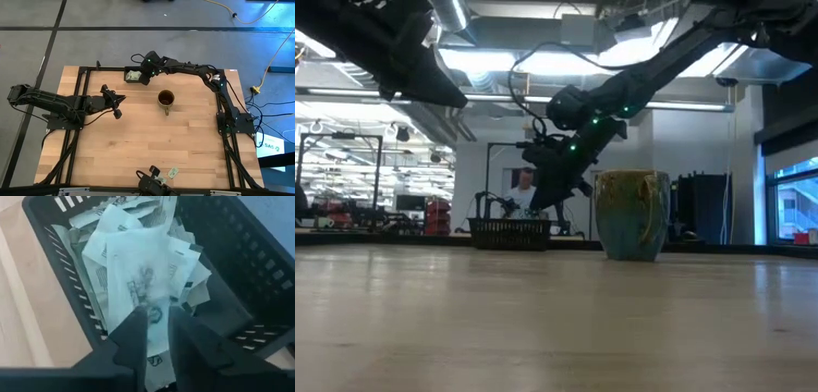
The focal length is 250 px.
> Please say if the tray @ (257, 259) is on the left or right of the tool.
Confirmed: right.
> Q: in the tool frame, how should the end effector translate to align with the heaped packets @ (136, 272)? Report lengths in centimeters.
0.8cm to the left and 1.3cm up.
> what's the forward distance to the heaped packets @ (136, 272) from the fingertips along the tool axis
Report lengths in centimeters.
3.0cm or so.
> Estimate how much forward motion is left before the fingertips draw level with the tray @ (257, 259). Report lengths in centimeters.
It's 4.5cm.
